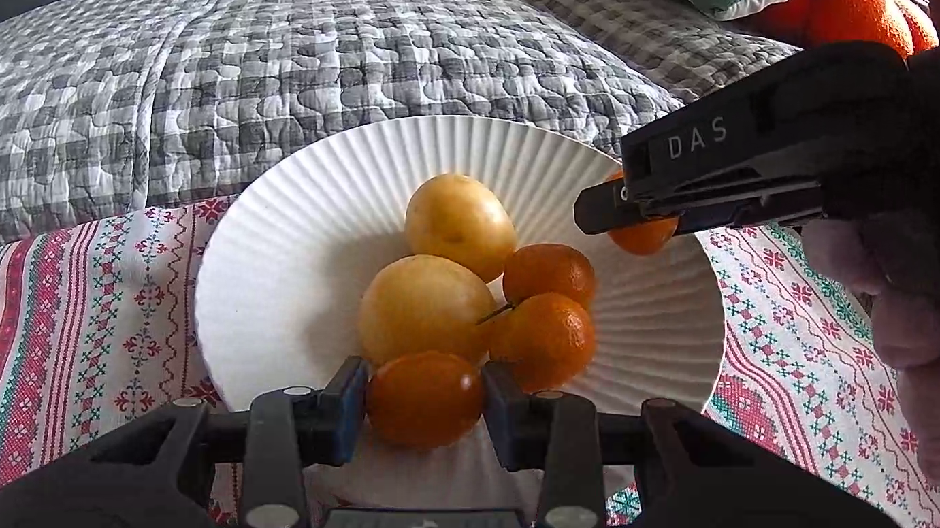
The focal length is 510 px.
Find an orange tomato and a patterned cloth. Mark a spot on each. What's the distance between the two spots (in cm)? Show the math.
Orange tomato: at (425, 401), depth ≈ 13.4 cm
Patterned cloth: at (28, 348), depth ≈ 19.1 cm
Gap across the image ≈ 19.5 cm
Depth gap = 19.1 - 13.4 = 5.7 cm
Total distance = sqrt(gap across the image^2 + depth gap^2) = sqrt(19.5^2 + 5.7^2) = 20.3 cm
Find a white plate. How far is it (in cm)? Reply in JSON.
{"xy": [296, 250], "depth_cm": 21.4}
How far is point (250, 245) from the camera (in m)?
0.204
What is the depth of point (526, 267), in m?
0.193
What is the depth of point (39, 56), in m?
0.309
